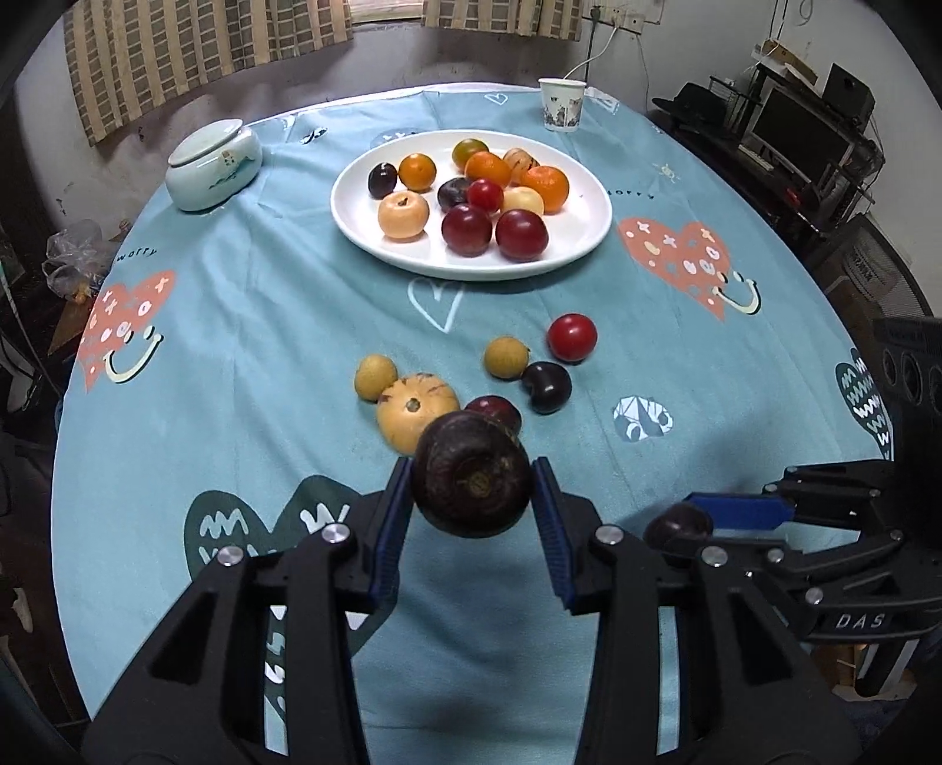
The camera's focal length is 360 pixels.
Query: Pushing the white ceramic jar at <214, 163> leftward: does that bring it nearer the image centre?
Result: no
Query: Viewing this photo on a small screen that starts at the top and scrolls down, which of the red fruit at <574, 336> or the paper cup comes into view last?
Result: the red fruit
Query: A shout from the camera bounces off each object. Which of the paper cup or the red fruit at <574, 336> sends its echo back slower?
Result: the paper cup
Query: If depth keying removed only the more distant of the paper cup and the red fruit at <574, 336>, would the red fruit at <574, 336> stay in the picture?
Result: yes
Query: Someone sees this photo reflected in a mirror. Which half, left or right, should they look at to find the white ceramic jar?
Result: right
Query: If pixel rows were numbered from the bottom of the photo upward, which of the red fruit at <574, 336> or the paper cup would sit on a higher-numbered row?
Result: the paper cup
